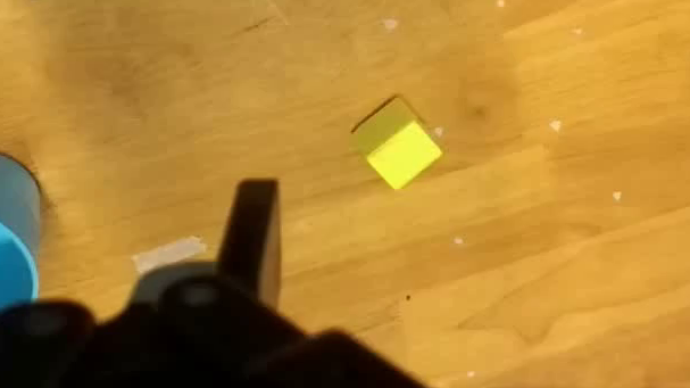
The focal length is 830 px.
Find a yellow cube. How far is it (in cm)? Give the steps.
Location: (396, 145)
Opposite edges: (372, 114), (420, 173)
Size in pixels = √((420 - 372)² + (173 - 114)²) = 76 px
Real size ≈ 4.2 cm
Distance from the camera = focal length × real size / size in pixels = 830 × 4.2 / 76 = 45.9 cm
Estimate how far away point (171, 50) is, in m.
0.43
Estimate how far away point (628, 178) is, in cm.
51.2
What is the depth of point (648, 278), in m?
0.55
